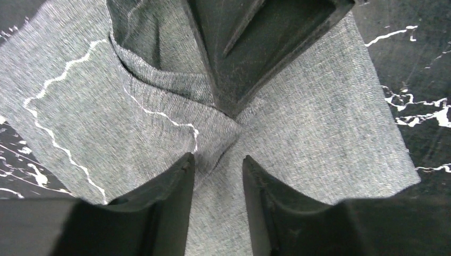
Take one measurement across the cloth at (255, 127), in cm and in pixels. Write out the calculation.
Physical size ≈ 29.4 cm
Edge pixels: (15, 127), (397, 127)
Apparent size = 397 - 15 = 382 px
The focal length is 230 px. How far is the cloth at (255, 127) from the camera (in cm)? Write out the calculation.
Depth = focal length · physical size / apparent size = 230 · 29.4 / 382 = 17.7 cm
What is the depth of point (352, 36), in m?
0.154
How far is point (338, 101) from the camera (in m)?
0.166
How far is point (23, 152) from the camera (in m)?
0.189
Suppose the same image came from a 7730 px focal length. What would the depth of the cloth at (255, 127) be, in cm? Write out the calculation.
Depth = focal length · physical size / apparent size = 7730 · 29.4 / 382 = 594.9 cm
